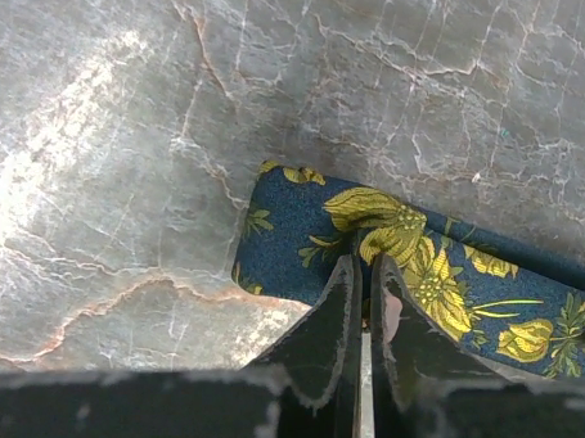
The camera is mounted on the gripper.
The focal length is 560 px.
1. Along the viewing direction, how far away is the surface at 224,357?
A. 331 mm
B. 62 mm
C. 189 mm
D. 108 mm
C.
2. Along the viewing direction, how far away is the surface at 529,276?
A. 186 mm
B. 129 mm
A.
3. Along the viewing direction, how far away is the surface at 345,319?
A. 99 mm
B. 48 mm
A.
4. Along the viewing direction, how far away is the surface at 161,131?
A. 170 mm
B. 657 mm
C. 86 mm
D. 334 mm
A.
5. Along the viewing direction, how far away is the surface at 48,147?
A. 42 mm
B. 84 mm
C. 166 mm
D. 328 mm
C.
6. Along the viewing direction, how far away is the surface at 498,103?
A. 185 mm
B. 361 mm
A.
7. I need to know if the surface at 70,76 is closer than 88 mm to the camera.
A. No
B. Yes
A.
